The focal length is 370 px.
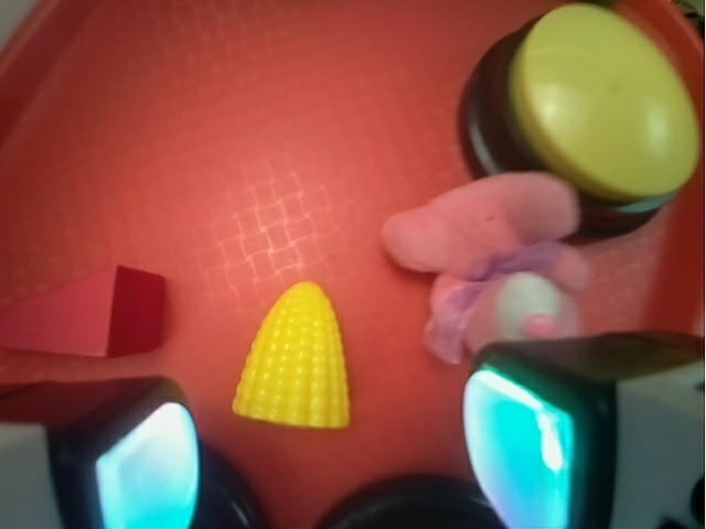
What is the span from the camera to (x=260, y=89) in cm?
14.1

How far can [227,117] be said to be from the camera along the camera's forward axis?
140 millimetres

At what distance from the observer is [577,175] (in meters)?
0.103

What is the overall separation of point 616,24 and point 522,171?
62 millimetres

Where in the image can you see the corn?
[295,355]

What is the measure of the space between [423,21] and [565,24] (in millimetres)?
60

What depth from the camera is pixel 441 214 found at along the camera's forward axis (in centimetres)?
11.0

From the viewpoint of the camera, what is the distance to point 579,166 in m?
0.101

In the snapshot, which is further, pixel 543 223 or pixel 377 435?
pixel 377 435

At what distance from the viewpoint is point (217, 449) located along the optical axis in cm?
12.1

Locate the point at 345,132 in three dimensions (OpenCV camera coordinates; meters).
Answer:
(0.004, -0.053, 0.139)

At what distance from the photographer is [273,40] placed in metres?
0.145

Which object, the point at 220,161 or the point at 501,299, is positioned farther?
the point at 220,161

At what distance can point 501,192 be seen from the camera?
10.1cm

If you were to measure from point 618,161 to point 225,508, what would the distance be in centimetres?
15.8

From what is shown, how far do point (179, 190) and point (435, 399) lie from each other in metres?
0.120

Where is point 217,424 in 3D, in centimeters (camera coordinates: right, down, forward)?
(-4.0, 5.3, 12.2)
